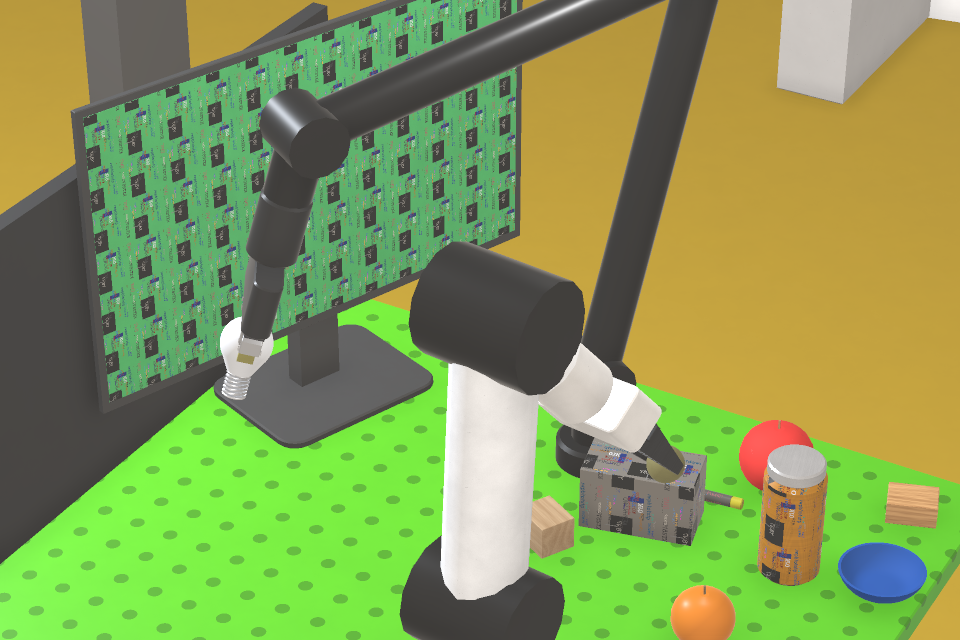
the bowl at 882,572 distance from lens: 267 cm
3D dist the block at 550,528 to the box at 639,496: 10 cm
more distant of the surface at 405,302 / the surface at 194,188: the surface at 405,302
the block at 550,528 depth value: 268 cm
